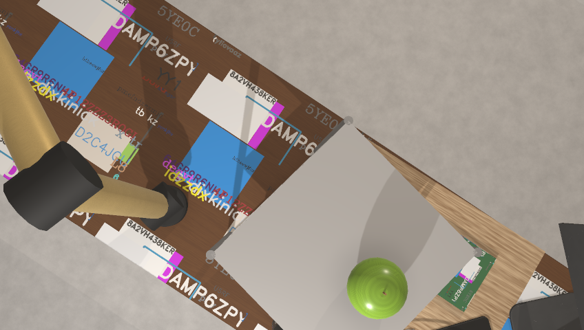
Given the spot at (512, 224) and the spot at (284, 152), the farther one from the lens is the spot at (512, 224).
Of the two, the spot at (171, 207) and the spot at (131, 315), the farther is the spot at (131, 315).
In this image, the depth of the spot at (266, 318) is roughly 1.101 m.
The segment joining the spot at (171, 207) and the spot at (372, 107) has a length of 1.292 m.
Checking the spot at (551, 312) against the spot at (372, 107), the one with less depth is the spot at (551, 312).
The spot at (266, 318) lies at a distance from the spot at (512, 224) of about 1.385 m.
